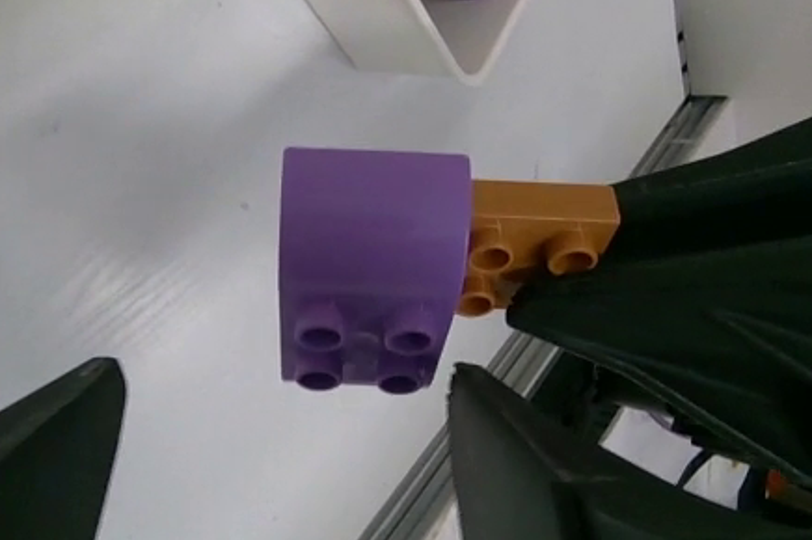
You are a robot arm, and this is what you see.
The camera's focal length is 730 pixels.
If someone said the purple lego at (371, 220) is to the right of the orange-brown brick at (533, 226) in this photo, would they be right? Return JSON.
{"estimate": "no"}
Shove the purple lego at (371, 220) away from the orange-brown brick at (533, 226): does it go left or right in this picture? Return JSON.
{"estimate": "left"}
